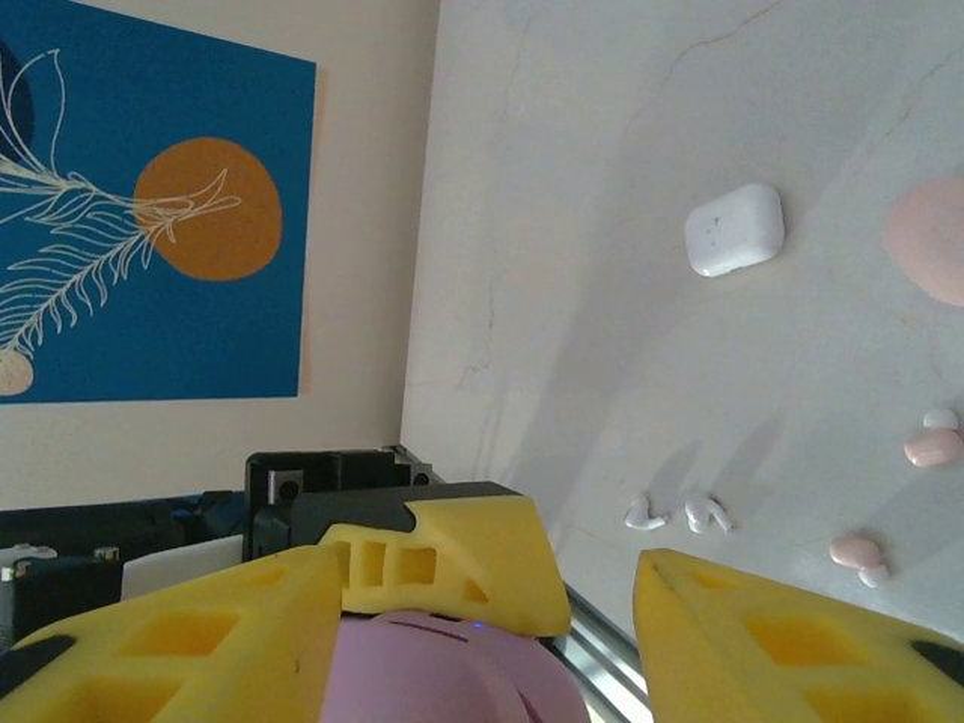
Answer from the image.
Bucketing x into two bins where bin 0 is the right half, which does the white case at x=737, y=229 fall in, column 1 or column 0? -> column 0
If this image were split down the middle into two tiles, which tile would lack the white case at x=737, y=229, right or left? -> left
Rotate the picture 90 degrees anticlockwise: which edge, top or bottom, is the pink case at x=933, y=241 now closer to? -> top
